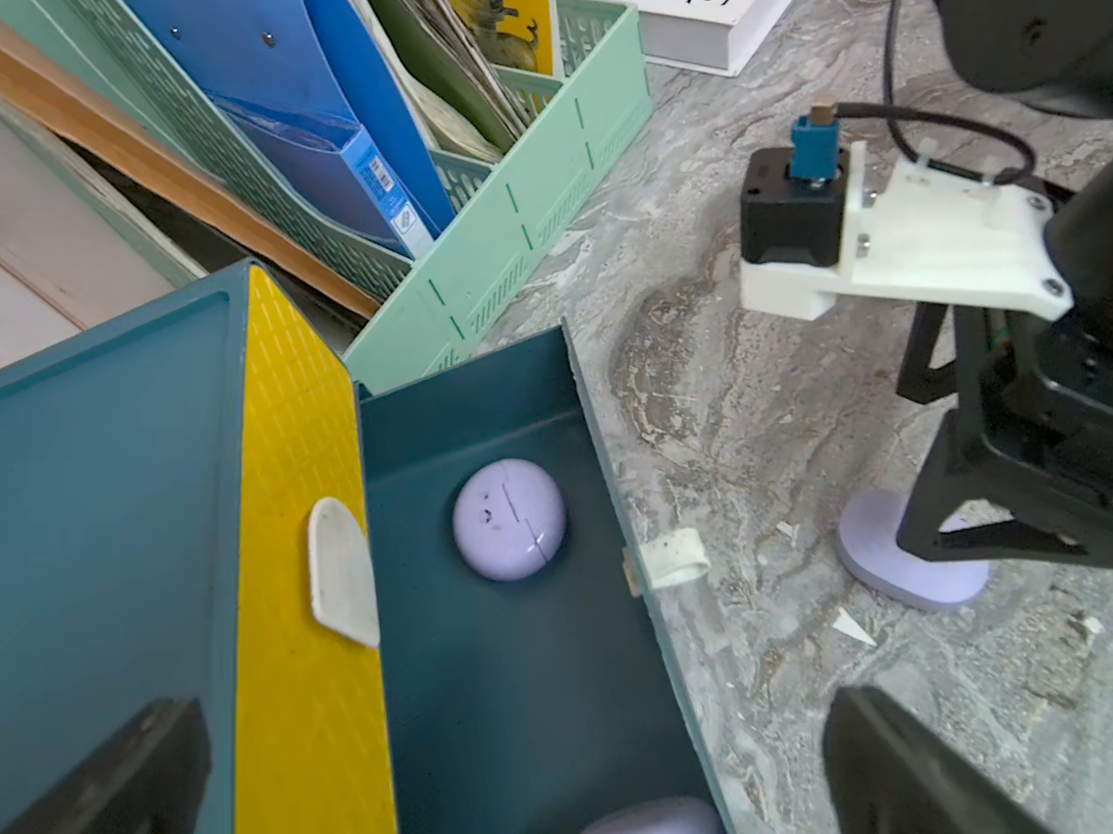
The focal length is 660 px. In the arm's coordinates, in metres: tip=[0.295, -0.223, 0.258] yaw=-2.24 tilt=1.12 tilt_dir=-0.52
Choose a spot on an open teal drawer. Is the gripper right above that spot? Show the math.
Open teal drawer: pixel (474, 403)
Spot straight below the gripper: (652, 784)
Offset right in the image ~ -0.062 m
Offset up in the image ~ 0.136 m
Image right, in the arm's axes = (cos(yaw), sin(yaw)) = (cos(-2.24), sin(-2.24)) = (-0.620, -0.784)
Image up, in the arm's axes = (-sin(yaw), cos(yaw)) = (0.784, -0.620)
Move = offset right * image right + offset up * image up = -0.062 * (-0.620, -0.784) + 0.136 * (0.784, -0.620) = (0.145, -0.036) m
Goal = tip + move = (0.295, -0.223) + (0.145, -0.036) = (0.440, -0.259) m
Distance to move = sqrt(0.145**2 + (-0.036)**2) = 0.149 m
Lined up (within 0.02 m)? 0.149 >= 0.02, so no
